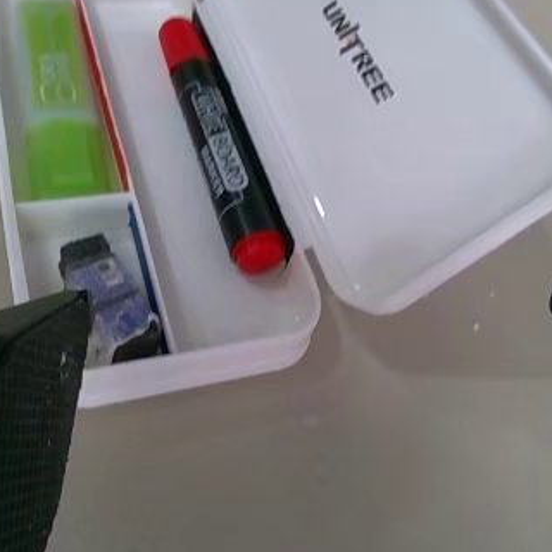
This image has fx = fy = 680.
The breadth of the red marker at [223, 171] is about 1.9 centimetres.
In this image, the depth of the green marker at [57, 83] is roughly 24.9 centimetres.
